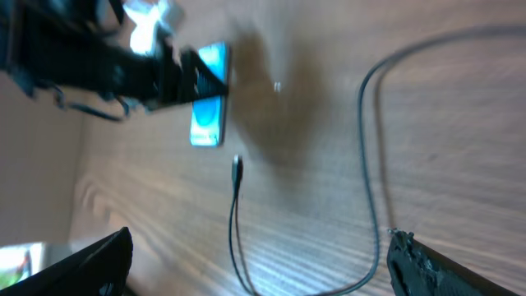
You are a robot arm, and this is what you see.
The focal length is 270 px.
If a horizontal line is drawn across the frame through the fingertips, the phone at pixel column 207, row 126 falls above it.
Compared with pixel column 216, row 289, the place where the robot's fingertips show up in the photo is higher.
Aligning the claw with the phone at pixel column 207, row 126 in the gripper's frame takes 7.6 cm to the left and 5.8 cm down.
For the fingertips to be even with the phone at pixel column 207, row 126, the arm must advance 28.1 cm.
